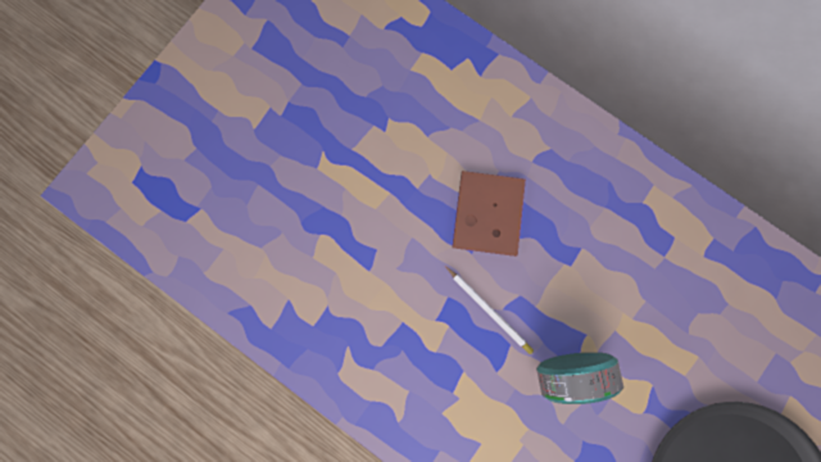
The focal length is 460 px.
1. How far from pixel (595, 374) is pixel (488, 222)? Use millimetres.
200 millimetres
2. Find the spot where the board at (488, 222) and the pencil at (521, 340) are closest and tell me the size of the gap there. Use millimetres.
23 millimetres
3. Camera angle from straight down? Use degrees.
7 deg
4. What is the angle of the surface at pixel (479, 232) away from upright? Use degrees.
89 deg
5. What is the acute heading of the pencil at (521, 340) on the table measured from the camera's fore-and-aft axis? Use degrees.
46 deg
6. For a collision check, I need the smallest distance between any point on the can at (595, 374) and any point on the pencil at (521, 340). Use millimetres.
15 millimetres
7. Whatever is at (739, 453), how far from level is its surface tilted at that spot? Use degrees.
0 deg
